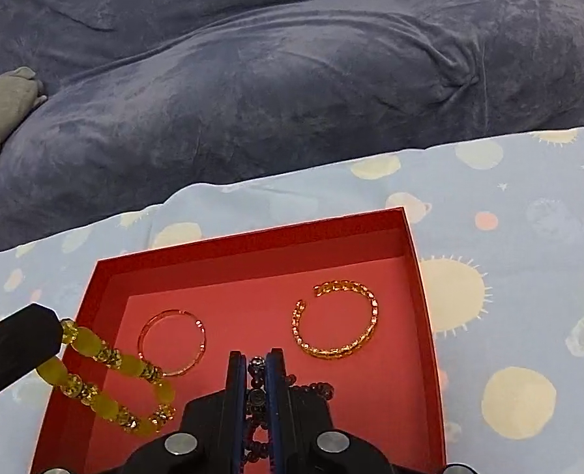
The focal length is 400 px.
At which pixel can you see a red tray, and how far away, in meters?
(391, 370), 0.232 meters

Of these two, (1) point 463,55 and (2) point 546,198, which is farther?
(1) point 463,55

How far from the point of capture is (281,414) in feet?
0.289

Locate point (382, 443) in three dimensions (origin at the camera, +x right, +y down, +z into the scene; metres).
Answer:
(0.053, 0.115, 0.203)

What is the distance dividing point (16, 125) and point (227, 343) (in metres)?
1.121

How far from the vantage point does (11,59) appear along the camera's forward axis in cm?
114.0

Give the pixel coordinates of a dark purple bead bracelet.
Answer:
(255, 414)

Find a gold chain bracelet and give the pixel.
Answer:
(337, 320)

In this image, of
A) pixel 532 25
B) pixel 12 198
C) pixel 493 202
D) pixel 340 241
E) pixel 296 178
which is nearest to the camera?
pixel 340 241

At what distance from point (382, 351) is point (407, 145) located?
0.649 m

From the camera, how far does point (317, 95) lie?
2.402 feet

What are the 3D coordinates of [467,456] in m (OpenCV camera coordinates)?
(0.100, 0.118, 0.184)

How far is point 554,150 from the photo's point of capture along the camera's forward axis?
1.046 ft

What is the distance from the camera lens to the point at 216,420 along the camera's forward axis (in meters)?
0.083

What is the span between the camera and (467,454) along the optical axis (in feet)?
0.606

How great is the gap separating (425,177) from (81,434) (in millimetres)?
346

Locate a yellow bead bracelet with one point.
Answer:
(115, 381)

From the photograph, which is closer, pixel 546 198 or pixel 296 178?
pixel 546 198

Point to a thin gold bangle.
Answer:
(172,342)

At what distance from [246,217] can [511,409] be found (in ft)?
0.864

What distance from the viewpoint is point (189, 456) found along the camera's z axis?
6.9 centimetres

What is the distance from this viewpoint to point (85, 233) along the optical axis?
430 millimetres
